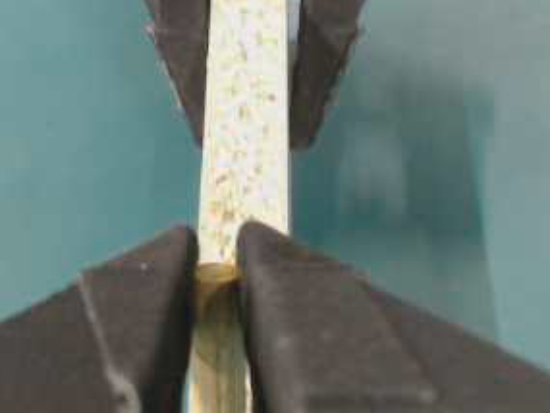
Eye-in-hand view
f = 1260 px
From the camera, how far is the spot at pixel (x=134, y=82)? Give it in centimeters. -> 32.4
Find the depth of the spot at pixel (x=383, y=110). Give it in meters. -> 0.310
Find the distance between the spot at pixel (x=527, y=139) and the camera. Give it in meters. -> 0.299
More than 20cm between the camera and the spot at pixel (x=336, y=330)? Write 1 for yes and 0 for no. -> 0
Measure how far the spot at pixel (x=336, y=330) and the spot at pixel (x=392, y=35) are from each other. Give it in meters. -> 0.235
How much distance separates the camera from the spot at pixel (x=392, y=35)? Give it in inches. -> 13.0
